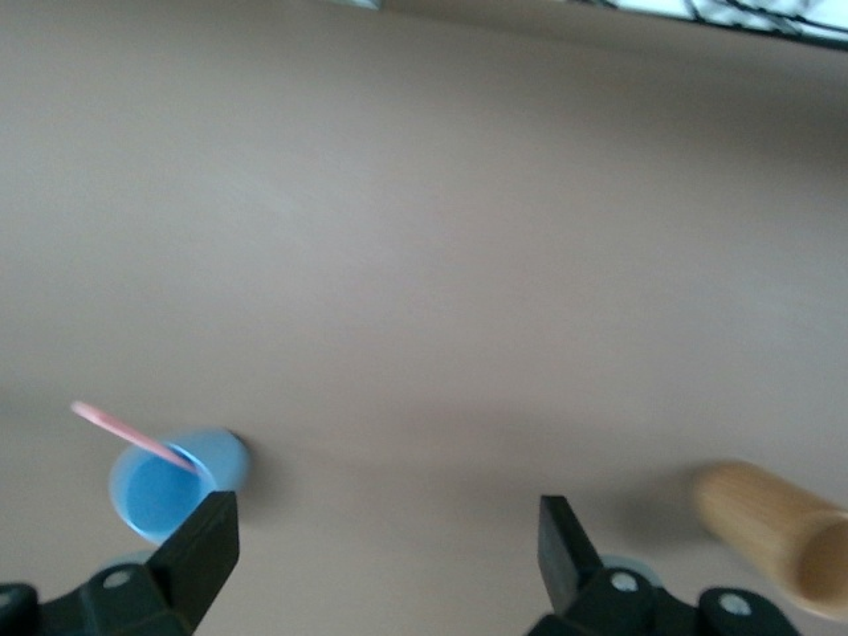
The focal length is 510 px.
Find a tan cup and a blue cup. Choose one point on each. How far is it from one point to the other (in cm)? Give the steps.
Tan cup: at (790, 533), depth ~ 37.6 cm
Blue cup: at (154, 496), depth ~ 43.9 cm
Offset across the image ~ 50.4 cm
Depth offset = 43.9 - 37.6 = 6.3 cm
Total distance = sqrt(offset across the image**2 + depth offset**2) = sqrt(50.4**2 + 6.3**2) = 50.8 cm
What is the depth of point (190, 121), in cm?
49.8
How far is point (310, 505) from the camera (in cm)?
51.2
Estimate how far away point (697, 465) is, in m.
0.501
